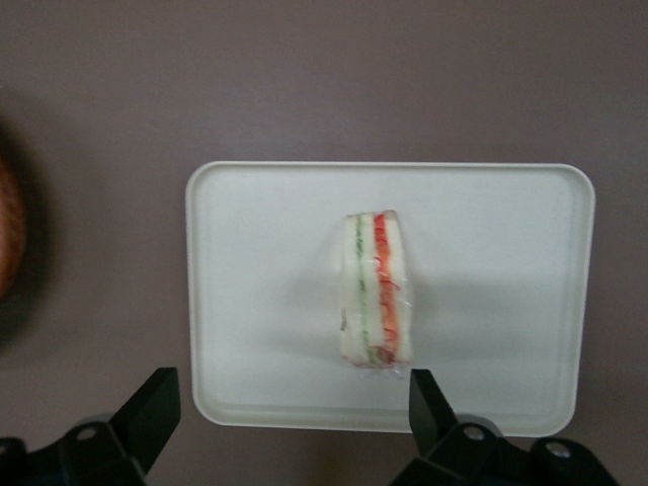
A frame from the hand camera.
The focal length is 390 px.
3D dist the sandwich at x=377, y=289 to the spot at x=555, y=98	240 millimeters.
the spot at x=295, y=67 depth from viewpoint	364 millimeters.
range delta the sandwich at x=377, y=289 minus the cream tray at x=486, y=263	-57 millimeters.
